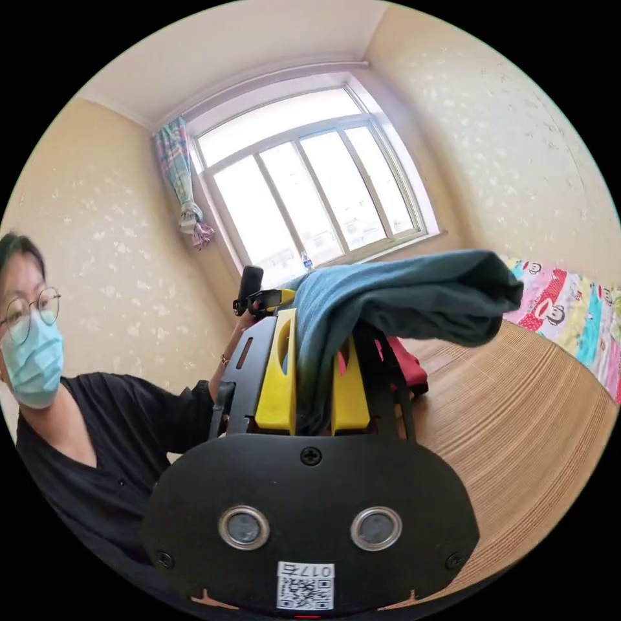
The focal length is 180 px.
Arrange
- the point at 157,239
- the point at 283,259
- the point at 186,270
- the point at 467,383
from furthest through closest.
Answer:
the point at 283,259 → the point at 186,270 → the point at 157,239 → the point at 467,383

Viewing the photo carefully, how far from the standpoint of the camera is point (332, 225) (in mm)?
1420

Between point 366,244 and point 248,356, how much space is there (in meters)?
1.635

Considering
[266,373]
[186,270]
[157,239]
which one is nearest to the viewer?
[266,373]

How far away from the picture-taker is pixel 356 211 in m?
1.409

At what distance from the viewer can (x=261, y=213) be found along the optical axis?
4.533 ft

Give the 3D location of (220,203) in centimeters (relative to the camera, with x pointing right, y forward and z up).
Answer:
(-81.0, 131.4, 101.1)

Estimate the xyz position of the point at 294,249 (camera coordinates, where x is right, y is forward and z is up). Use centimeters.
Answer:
(-14.5, 147.0, 57.2)

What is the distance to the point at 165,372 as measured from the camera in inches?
28.35

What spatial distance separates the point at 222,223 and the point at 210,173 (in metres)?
0.567

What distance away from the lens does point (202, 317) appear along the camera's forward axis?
1.180 metres

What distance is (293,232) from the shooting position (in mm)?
1418

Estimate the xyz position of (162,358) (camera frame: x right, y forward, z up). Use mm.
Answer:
(-769, 733, -214)

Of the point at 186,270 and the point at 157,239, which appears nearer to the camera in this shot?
the point at 157,239

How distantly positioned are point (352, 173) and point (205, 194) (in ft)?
4.260

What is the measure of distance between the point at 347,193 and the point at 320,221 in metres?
0.362

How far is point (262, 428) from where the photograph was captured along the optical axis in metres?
0.058

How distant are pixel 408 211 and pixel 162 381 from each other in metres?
2.237

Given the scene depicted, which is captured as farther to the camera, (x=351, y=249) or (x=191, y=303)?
(x=351, y=249)

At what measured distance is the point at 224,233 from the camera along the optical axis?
4.284ft

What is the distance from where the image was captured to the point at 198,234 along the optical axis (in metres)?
1.134

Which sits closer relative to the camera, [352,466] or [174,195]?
[352,466]

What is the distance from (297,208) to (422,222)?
3.817 ft
